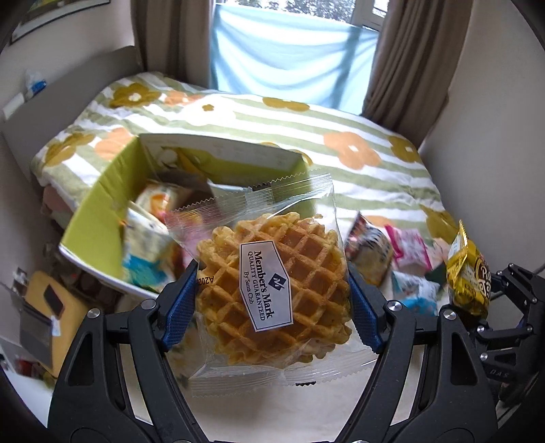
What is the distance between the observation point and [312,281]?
0.096 m

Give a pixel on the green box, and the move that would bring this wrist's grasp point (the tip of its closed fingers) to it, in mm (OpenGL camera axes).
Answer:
(102, 204), offset (-266, 43, -118)

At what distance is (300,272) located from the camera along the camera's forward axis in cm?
9.9

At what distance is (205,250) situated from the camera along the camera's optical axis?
111 millimetres

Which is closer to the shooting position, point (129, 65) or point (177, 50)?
point (129, 65)

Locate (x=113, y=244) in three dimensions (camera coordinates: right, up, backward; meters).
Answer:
(-0.262, -0.058, -0.269)

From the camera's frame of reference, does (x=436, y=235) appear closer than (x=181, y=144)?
No

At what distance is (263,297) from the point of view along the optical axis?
0.306 ft

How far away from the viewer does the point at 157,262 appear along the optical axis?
23.0cm

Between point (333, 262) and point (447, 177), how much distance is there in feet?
4.373

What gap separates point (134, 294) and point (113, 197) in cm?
19.7

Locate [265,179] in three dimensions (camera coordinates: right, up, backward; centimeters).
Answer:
(-1.2, 5.4, -37.2)

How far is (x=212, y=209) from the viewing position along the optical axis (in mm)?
137

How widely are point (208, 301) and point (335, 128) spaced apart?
3.543ft

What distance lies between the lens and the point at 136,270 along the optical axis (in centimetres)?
22.3

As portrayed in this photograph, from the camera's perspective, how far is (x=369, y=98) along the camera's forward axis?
1130 millimetres

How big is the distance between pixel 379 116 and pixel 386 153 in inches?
18.24

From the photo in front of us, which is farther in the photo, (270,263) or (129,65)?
(129,65)
